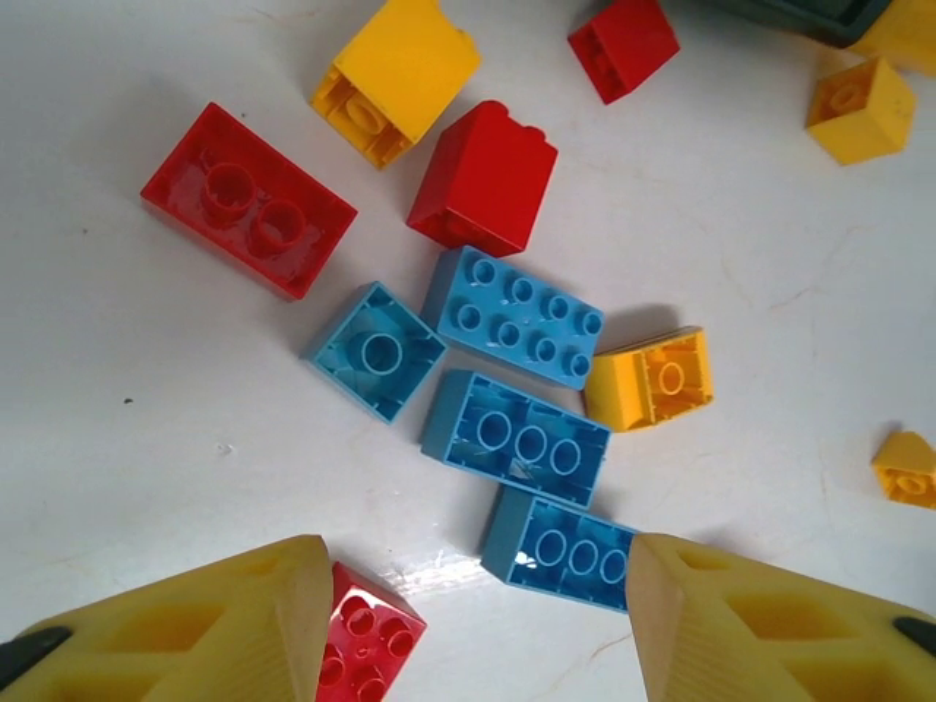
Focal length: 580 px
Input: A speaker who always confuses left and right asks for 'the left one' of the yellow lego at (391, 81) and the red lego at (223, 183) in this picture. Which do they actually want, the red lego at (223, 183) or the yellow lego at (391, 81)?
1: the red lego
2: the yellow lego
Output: 2
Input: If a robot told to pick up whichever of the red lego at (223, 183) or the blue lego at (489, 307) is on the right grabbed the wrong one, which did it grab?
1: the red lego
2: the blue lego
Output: 1
